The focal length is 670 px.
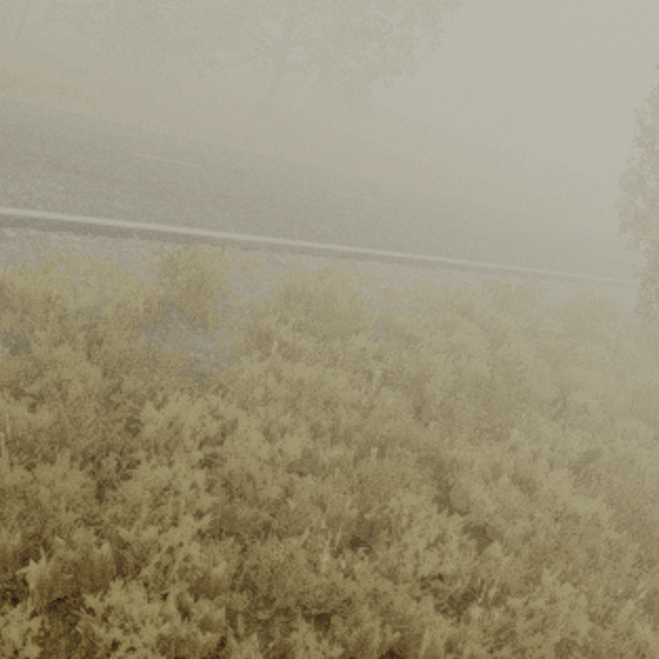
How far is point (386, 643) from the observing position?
3968 mm

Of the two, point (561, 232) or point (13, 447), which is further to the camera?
point (561, 232)

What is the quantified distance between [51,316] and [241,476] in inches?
93.6

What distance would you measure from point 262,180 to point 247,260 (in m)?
5.39

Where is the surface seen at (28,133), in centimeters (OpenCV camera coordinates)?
(-493, -309, 1189)

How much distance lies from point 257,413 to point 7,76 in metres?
14.0

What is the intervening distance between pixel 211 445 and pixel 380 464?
1401mm

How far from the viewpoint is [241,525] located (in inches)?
186

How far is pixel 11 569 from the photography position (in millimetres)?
3785

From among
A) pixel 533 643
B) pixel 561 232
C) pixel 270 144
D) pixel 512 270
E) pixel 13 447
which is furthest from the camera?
pixel 561 232

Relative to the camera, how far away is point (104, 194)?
1026 centimetres

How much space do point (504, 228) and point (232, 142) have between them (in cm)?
816

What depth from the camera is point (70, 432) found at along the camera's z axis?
4.92m

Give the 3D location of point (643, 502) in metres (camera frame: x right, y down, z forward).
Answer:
(2.95, 1.63, 6.05)

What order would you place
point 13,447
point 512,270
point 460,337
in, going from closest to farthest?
point 13,447, point 460,337, point 512,270

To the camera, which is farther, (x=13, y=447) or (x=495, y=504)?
(x=495, y=504)

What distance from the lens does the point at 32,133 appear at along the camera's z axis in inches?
472

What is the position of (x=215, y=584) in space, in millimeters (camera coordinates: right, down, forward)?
(-697, 1577, 3967)

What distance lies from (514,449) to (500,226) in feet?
46.9

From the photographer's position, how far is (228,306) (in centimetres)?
835

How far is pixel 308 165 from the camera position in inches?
778

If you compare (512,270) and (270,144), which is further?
(270,144)

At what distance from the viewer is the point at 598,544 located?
5688 millimetres
